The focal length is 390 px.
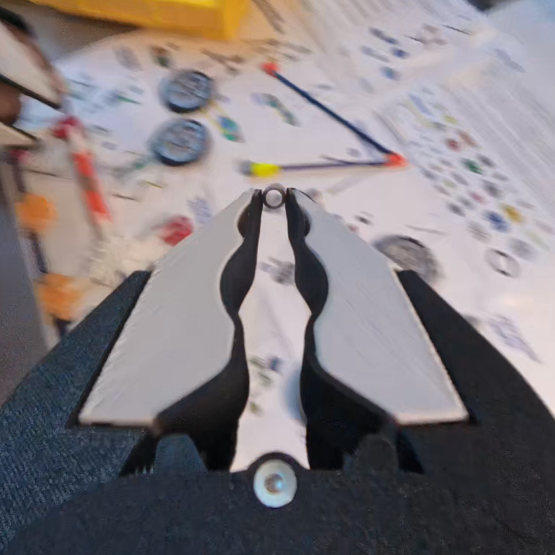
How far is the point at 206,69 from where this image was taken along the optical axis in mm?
333

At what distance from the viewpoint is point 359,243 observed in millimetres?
105

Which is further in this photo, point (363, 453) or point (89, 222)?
point (89, 222)

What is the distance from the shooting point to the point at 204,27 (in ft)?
1.03

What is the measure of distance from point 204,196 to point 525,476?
10.74 inches

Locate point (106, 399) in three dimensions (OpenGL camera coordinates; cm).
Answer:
(-2.9, -2.0, -6.9)

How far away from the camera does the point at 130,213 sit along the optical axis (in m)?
0.30

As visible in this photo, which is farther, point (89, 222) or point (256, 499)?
point (89, 222)

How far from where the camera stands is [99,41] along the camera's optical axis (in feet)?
1.15

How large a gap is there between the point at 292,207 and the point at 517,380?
0.08 m

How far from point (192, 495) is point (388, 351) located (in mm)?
42

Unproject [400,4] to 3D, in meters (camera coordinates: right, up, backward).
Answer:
(0.116, 0.260, -0.337)

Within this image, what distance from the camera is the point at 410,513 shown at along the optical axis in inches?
2.07

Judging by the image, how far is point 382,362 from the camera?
7.5cm

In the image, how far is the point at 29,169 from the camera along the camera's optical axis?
31.5 centimetres

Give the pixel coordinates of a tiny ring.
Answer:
(272, 198)

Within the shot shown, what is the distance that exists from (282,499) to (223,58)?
367 mm

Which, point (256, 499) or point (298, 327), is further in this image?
point (298, 327)
